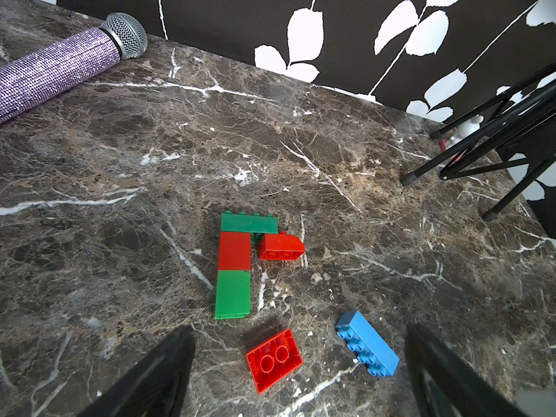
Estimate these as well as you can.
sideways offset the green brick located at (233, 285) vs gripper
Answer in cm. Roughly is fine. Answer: Left 6 cm
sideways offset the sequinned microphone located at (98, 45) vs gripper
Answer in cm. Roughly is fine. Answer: Left 25 cm
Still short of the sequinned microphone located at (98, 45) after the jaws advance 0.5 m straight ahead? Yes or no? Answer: No
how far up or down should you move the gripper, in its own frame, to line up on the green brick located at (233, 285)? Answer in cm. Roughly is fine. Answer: Down 8 cm
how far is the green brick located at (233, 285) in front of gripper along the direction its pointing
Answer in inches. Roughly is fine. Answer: 4 in
